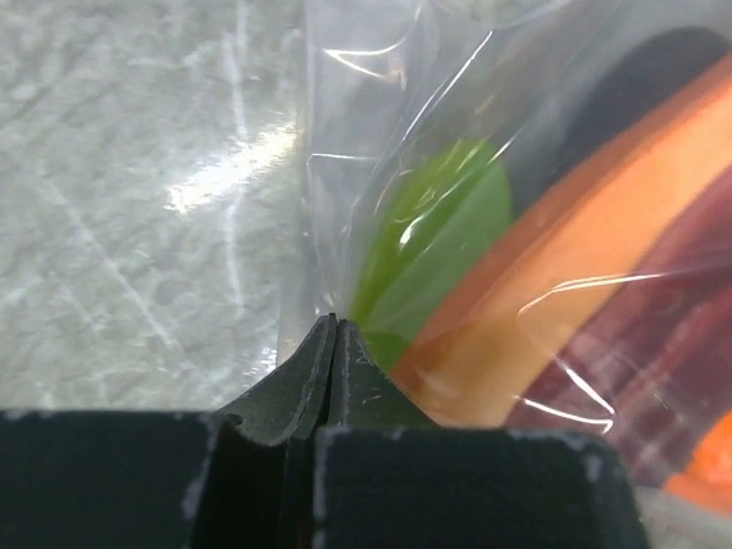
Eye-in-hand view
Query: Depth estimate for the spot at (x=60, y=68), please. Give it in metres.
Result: Its depth is about 0.19 metres.
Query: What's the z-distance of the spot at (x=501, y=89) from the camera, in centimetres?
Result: The spot at (x=501, y=89) sits about 20 centimetres away.
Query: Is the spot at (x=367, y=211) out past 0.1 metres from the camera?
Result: yes
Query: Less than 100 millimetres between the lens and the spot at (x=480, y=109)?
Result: no
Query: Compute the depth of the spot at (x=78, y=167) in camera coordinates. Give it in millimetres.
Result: It's 195 millimetres away.
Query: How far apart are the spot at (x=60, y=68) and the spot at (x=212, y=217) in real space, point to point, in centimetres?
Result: It comes to 8 centimetres.
